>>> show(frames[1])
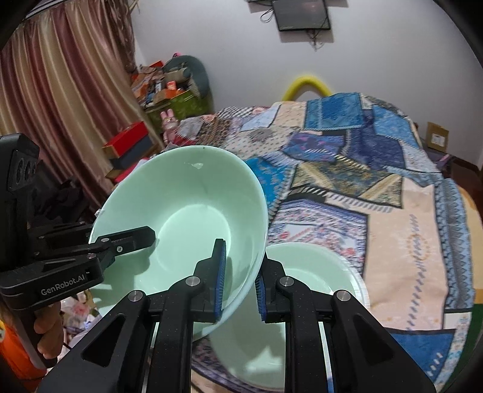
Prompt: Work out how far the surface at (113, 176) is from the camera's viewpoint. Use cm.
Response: Approx. 93.1 cm

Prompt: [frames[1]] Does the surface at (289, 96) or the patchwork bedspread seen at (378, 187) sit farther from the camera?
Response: The surface at (289, 96)

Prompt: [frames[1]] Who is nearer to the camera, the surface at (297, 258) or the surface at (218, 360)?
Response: The surface at (218, 360)

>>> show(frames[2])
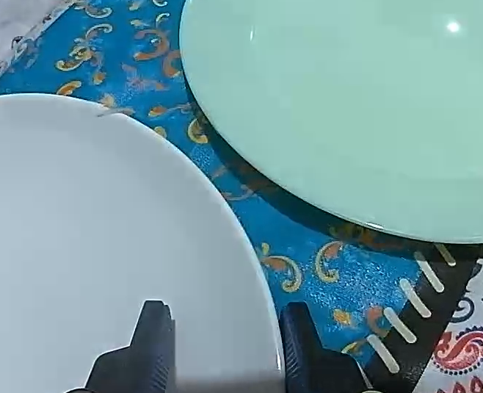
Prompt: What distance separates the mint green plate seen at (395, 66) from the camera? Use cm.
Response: Approx. 16.6 cm

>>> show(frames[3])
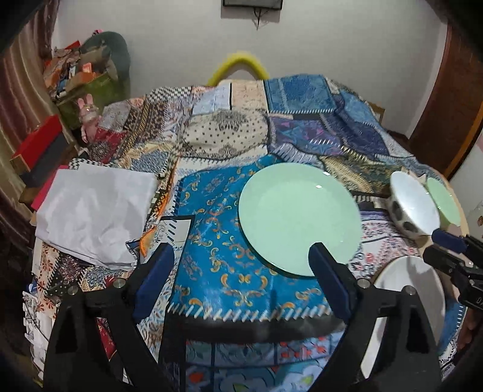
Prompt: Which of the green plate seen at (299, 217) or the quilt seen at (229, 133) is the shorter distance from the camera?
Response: The green plate

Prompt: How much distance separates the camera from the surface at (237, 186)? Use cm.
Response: Approx. 26.5 cm

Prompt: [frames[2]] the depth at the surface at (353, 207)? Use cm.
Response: Approx. 12.7 cm

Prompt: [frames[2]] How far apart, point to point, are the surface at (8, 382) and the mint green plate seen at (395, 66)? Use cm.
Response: Approx. 17.9 cm

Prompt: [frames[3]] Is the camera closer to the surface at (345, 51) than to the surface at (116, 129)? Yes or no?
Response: No

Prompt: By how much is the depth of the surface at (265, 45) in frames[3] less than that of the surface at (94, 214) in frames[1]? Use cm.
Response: 33.5 cm

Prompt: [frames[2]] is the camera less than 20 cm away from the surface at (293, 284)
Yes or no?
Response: Yes

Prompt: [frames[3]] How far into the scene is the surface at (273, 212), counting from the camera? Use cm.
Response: Approx. 25.7 cm

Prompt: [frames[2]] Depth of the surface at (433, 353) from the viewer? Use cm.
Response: Approx. 11.1 cm

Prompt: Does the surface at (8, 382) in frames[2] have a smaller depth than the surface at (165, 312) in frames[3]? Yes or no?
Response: Yes

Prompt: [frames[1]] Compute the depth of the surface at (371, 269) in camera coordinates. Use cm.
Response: Approx. 19.6 cm

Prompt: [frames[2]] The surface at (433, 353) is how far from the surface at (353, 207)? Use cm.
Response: Approx. 4.7 cm

